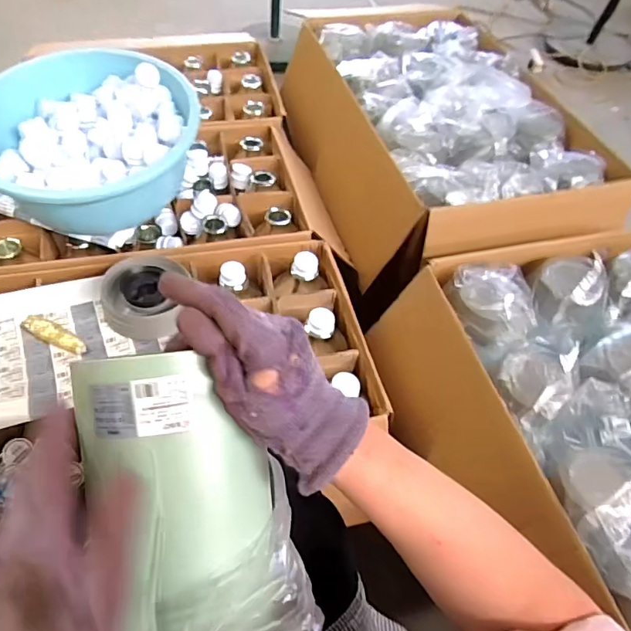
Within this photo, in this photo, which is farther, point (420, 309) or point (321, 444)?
point (420, 309)

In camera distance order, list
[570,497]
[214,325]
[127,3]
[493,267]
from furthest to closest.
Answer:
[127,3], [493,267], [570,497], [214,325]

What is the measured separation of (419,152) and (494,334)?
0.415m

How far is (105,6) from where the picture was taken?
199.4 centimetres

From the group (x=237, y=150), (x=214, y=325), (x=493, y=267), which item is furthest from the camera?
(x=237, y=150)

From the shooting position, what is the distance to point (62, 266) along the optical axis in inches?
28.95

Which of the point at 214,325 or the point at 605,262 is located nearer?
the point at 214,325

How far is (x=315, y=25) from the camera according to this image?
3.951ft

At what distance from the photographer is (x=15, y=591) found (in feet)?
0.662

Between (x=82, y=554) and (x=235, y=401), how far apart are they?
112mm

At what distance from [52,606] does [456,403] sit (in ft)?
1.781

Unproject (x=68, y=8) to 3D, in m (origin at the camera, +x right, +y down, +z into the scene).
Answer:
(-1.001, -1.230, 1.942)

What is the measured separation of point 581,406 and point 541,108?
696mm

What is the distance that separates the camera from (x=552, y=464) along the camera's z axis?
59.4 cm

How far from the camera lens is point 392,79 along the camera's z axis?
1.078 m

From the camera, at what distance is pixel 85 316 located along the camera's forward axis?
0.693m

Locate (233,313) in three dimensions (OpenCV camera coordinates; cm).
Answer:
(-4.8, 0.0, 27.7)

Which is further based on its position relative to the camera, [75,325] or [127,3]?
[127,3]

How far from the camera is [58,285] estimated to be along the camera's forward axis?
729 millimetres

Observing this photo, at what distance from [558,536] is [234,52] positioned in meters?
1.247

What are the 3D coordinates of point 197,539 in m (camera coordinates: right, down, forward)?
(-0.077, 0.146, 0.297)

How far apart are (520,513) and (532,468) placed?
58 millimetres

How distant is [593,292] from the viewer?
755mm
